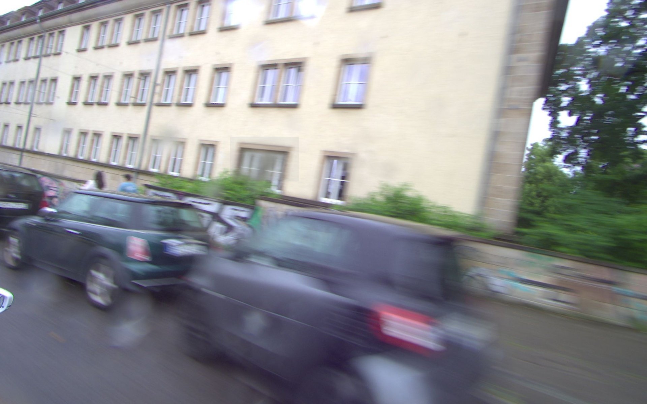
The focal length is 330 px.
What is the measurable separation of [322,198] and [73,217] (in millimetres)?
9426

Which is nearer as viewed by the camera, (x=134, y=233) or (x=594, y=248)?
(x=134, y=233)

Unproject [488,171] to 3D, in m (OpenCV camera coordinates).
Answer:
(5.10, -1.20, 10.36)

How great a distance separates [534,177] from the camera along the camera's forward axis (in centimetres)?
4890

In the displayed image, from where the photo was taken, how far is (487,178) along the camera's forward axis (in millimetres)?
10329

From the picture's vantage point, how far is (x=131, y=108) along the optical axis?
20.5 m

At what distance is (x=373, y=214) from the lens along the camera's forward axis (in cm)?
914

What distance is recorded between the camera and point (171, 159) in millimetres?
18504

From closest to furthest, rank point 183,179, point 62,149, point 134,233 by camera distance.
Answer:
point 134,233 < point 183,179 < point 62,149

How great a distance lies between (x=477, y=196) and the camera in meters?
10.6

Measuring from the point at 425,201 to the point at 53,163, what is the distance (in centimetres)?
2812

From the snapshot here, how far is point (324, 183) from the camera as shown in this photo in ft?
44.6

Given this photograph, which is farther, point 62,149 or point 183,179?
point 62,149

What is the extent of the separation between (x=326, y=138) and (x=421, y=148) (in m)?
3.89

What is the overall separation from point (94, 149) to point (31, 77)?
13018 millimetres

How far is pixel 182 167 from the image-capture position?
1764 centimetres

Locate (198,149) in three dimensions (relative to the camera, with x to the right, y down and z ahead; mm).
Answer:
(-6507, -3076, 17182)

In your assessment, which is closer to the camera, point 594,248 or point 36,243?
point 36,243

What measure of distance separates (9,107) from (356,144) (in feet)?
115

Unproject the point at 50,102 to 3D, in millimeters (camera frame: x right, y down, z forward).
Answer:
(-21904, -8317, 26555)

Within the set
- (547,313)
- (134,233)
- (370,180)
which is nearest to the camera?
(134,233)

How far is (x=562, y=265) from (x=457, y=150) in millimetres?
5029

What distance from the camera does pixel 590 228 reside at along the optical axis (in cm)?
765
